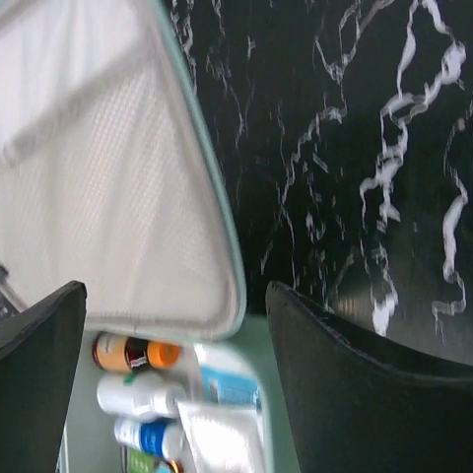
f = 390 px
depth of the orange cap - 36.4 centimetres
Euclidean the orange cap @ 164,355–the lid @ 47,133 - 22.6 centimetres
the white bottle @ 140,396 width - 4.4 centimetres
